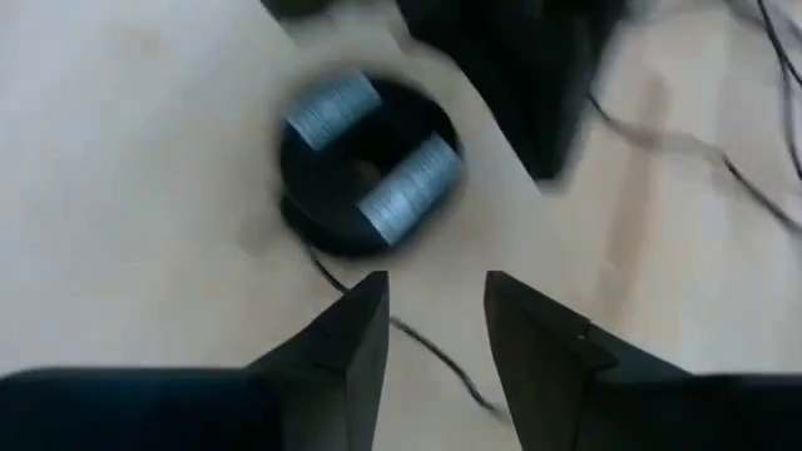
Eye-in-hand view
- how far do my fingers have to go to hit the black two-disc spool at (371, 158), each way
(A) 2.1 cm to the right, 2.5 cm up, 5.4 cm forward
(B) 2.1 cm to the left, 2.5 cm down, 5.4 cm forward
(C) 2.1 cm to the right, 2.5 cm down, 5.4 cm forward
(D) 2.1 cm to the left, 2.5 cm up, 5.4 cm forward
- (D) 2.1 cm to the left, 2.5 cm up, 5.4 cm forward
